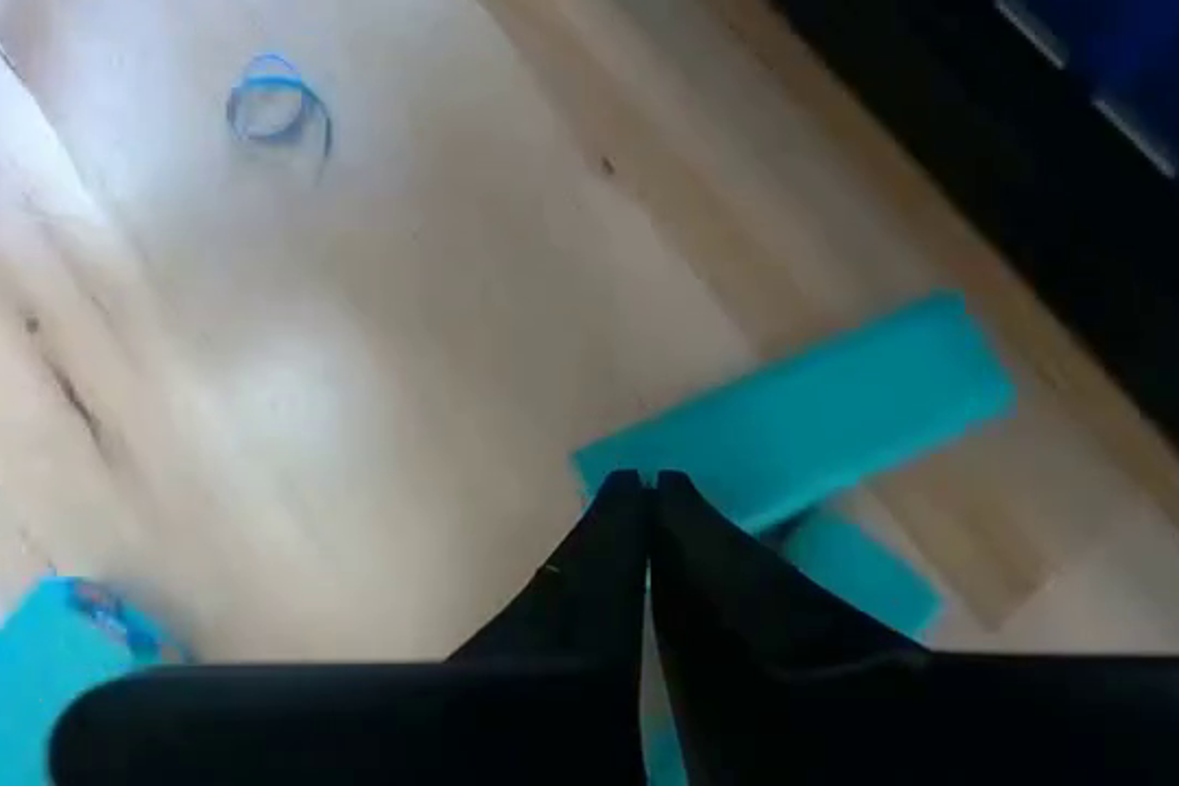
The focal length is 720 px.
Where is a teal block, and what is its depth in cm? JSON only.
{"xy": [889, 389], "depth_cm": 13.0}
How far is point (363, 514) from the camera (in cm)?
12.6
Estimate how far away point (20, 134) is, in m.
0.143
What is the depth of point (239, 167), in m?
0.144
